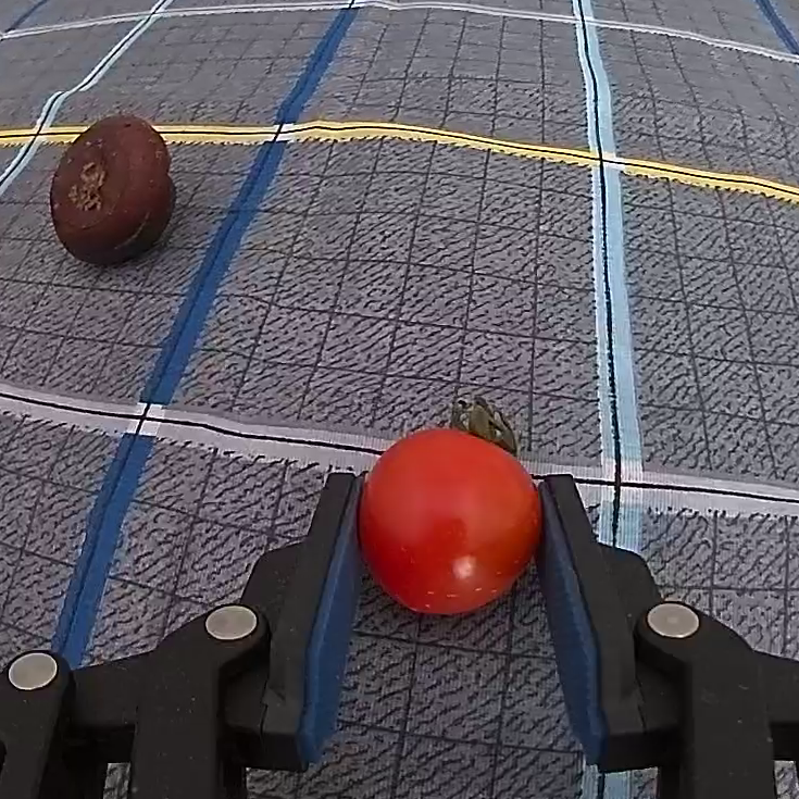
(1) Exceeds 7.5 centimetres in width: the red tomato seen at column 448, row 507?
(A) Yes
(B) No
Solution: (B)
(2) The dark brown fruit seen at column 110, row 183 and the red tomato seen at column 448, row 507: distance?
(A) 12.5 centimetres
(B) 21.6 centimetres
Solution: (A)
